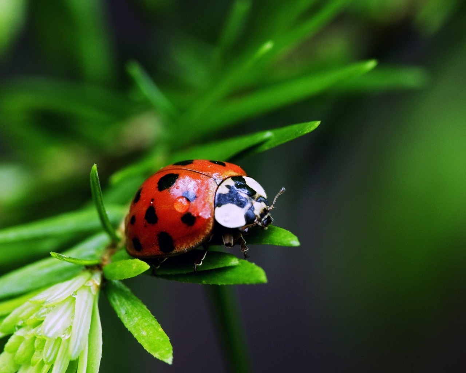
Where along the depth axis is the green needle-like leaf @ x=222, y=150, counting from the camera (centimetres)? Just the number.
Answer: 3.2
